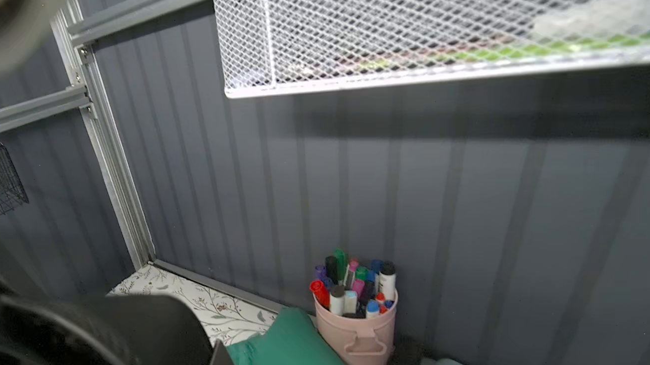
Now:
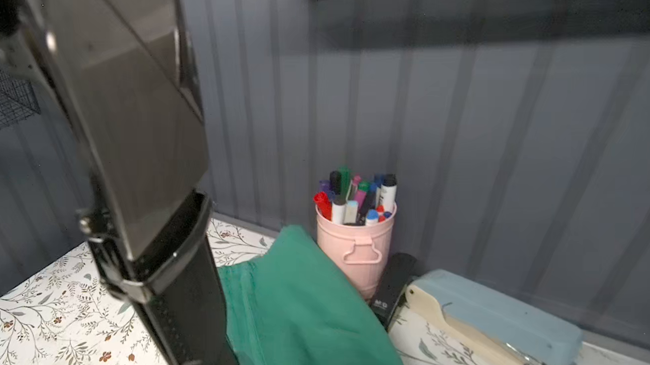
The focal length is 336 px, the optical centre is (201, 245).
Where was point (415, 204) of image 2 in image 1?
[417, 287]
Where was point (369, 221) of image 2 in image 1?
[370, 314]
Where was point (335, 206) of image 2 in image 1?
[333, 298]
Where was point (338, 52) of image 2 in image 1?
[325, 137]
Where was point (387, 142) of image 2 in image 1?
[381, 223]
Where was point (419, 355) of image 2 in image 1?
out of view
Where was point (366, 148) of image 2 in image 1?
[361, 228]
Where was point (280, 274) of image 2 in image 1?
[280, 361]
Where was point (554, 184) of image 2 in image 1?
[561, 276]
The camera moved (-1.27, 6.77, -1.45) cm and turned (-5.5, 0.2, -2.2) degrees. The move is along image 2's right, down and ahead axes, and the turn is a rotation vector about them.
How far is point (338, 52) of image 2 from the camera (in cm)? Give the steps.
Same point in image 1: (325, 137)
Lens distortion: small, but non-square pixels can throw off triangulation
Depth: about 42.1 cm
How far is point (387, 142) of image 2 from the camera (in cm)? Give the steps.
Same point in image 1: (381, 223)
Lens distortion: small, but non-square pixels can throw off triangulation
Depth: about 43.2 cm
